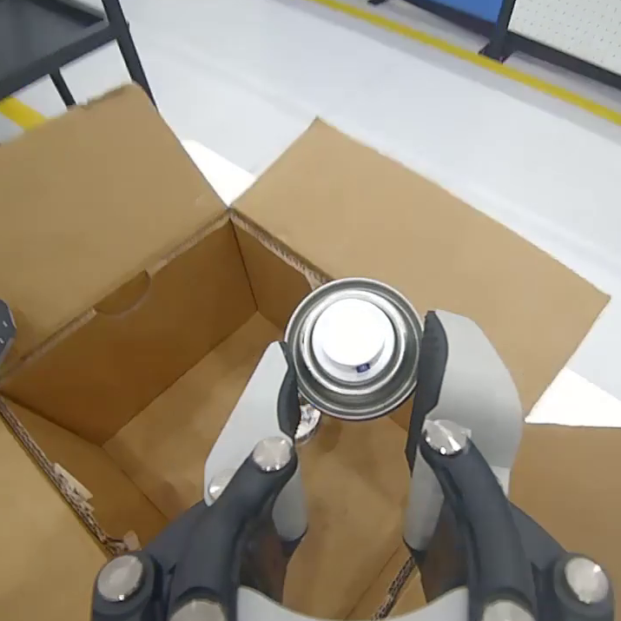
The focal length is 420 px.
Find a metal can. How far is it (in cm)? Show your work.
Pixel: (352, 338)
Opposite edges: (353, 278), (353, 419)
Size in pixels = 419 - 278 = 141 px
Physical size ≈ 4.1 cm
Distance from the camera = focal length * physical size / size in pixels = 420 * 4.1 / 141 = 12.2 cm
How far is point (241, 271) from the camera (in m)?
0.432
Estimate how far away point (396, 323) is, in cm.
12.1
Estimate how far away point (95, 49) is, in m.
0.633
